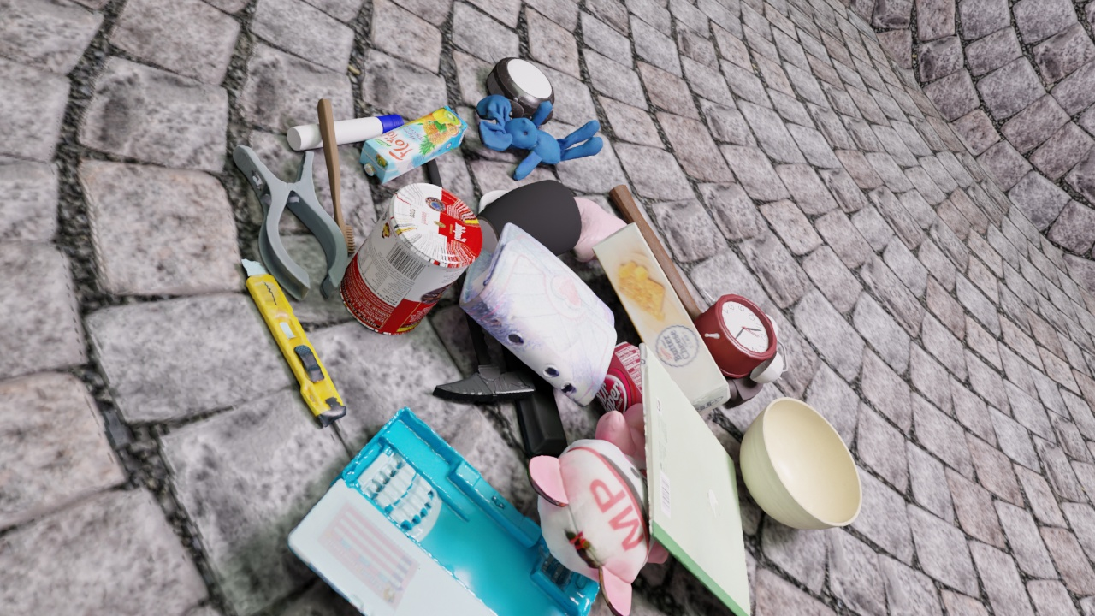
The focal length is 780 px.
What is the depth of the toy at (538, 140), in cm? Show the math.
Opposite edges: (481, 139), (602, 139)
Physical size ≈ 14.9 cm
Apparent size = 602 - 481 = 121 px
Depth = focal length × physical size / apparent size = 780 × 14.9 / 121 = 96.0 cm
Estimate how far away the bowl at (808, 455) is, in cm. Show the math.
Opposite edges: (797, 399), (798, 529)
Physical size ≈ 14.6 cm
Apparent size = √((798 - 797)² + (529 - 399)²) = 130 px
Depth = focal length × physical size / apparent size = 780 × 14.6 / 130 = 87.6 cm
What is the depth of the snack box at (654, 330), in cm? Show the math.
Opposite edges: (612, 234), (711, 409)
Physical size ≈ 22.3 cm
Apparent size = √((711 - 612)² + (409 - 234)²) = 201 px
Depth = focal length × physical size / apparent size = 780 × 22.3 / 201 = 86.5 cm
